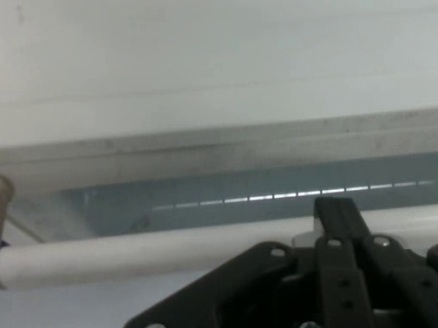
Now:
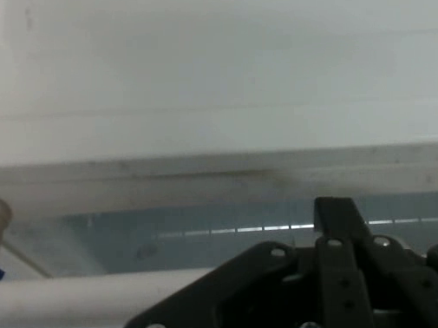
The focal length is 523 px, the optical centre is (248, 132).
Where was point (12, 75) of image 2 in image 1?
[6, 65]
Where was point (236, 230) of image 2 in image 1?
[223, 201]
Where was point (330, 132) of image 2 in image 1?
[291, 106]
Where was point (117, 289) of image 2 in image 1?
[110, 249]
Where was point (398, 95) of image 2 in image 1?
[352, 71]
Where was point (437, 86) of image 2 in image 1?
[386, 61]
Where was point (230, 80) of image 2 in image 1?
[202, 63]
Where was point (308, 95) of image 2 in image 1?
[272, 74]
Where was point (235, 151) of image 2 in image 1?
[208, 126]
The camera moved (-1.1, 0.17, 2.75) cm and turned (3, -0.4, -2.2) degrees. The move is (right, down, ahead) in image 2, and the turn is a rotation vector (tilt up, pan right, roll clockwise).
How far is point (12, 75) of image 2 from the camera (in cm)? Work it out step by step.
In image 1: (6, 65)
Lens distortion: small
With the camera's turn undone = (6, 65) rotated by (-3, 0.4, 2.2) degrees = (14, 84)
Parallax in y = 84 - 75 = 9 px, too small to triangulate
Estimated depth ≈ 22.1 cm
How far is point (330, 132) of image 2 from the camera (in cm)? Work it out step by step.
In image 1: (291, 106)
Lens distortion: small
With the camera's turn undone = (291, 106) rotated by (-3, 0.4, 2.2) degrees = (295, 135)
Parallax in x = 295 - 330 = -35 px
Pixels from centre = 295 - 248 = 47 px
Depth = (focal length × move right - pixels from centre × move ahead) / parallax = (523 × (-1.1) - 47 × 2.75) / (-35) = (-575.3 - 129.25) / (-35) = -704.55 / (-35) = 20.1 cm
